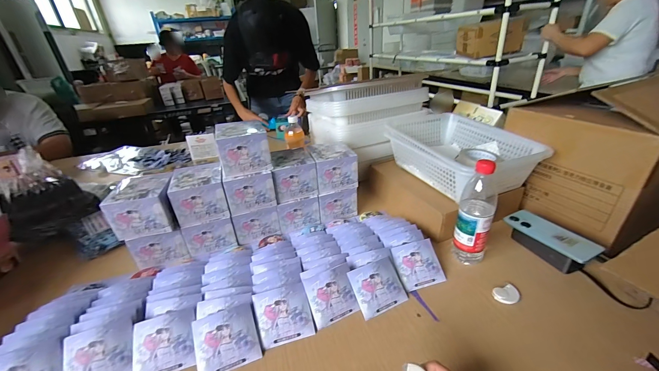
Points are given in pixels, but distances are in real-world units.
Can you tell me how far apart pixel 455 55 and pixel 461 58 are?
8.0cm

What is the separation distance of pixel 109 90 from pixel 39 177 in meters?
1.531

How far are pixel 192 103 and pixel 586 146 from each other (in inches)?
89.28

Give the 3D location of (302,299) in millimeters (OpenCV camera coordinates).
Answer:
(-47, 198, 483)

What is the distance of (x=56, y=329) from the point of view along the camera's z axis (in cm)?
43.8

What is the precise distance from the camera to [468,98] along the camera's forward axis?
2.261m

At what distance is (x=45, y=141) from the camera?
1212 millimetres

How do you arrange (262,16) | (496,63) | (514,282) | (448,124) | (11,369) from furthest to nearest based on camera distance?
(496,63) > (262,16) > (448,124) > (514,282) > (11,369)

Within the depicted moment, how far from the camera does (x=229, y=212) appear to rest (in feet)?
2.056

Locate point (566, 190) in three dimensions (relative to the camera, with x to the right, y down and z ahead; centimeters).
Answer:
(53.7, 1.1, 62.9)

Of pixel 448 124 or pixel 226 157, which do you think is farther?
pixel 448 124

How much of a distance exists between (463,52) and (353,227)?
1.360 meters

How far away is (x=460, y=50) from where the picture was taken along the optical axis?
5.021ft

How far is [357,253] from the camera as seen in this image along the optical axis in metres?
0.559

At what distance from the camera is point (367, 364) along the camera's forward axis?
0.425 m

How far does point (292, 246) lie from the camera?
2.032ft

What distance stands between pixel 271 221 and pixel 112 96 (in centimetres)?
191.7

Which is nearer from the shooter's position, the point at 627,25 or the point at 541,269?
the point at 541,269

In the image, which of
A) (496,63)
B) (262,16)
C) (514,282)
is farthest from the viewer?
(496,63)

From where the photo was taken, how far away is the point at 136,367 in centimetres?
42.4

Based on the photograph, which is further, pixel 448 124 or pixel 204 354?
pixel 448 124

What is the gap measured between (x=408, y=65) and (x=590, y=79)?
105.2 cm

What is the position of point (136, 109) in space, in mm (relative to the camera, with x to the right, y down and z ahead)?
(-1211, -481, 1749)
